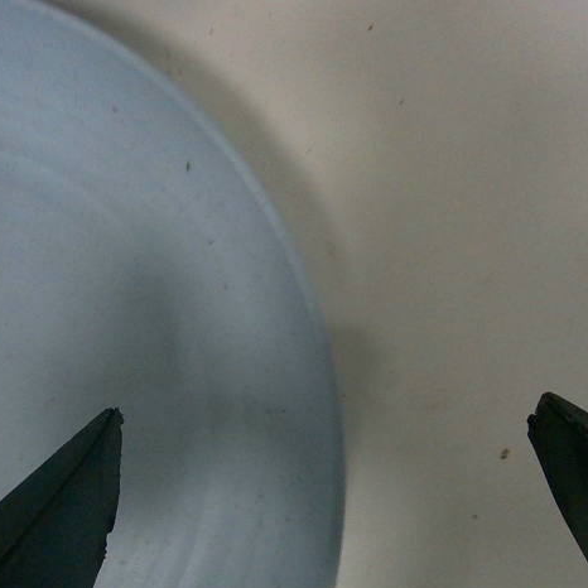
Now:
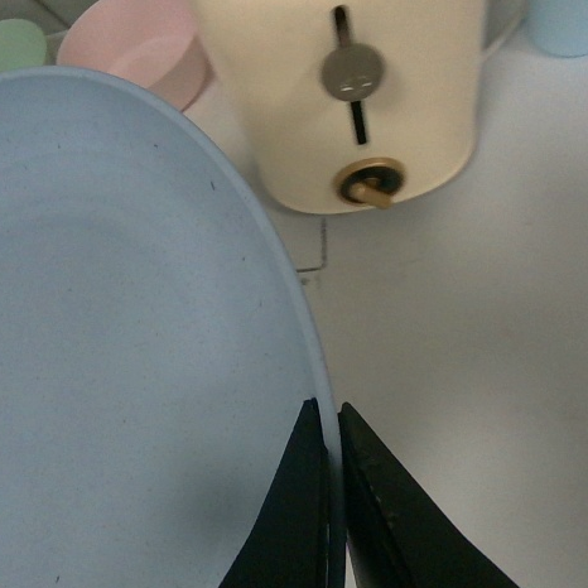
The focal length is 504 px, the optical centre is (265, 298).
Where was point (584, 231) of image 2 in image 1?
[466, 32]
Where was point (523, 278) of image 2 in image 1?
[354, 127]
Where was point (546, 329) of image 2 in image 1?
[395, 233]
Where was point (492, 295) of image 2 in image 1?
[296, 165]
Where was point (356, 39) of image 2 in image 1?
out of view
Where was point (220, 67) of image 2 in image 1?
out of view
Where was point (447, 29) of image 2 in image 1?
out of view
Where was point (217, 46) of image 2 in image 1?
out of view
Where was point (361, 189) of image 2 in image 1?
out of view
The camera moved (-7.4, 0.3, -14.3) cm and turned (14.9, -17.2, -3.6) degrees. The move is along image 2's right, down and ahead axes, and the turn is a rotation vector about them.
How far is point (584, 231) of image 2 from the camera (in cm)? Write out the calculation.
Same point in image 1: (466, 32)
Lens distortion: small
Without the rotation = (466, 32) rotated by (-14.9, 17.2, 3.6) degrees = (653, 169)
Parallax in x = 653 - 584 = 69 px
Pixels from centre = 653 - 265 = 388 px
Depth = (focal length · move right - pixels from centre · move ahead) / parallax = (504 · (-7.4) - 388 · (-14.3)) / 69 = (-3729.6 - (-5548.4)) / 69 = 1818.8 / 69 = 26.4 cm
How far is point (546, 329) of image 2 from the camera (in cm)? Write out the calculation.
Same point in image 1: (395, 233)
Lens distortion: small
Without the rotation = (395, 233) rotated by (-14.9, 17.2, 3.6) degrees = (577, 381)
Parallax in y = 381 - 329 = 52 px
Pixels from centre = 381 - 298 = 83 px
Depth = (focal length · move down - pixels from centre · move ahead) / parallax = (504 · 0.3 - 83 · (-14.3)) / 52 = (151.2 - (-1186.9)) / 52 = 1338.1 / 52 = 25.7 cm
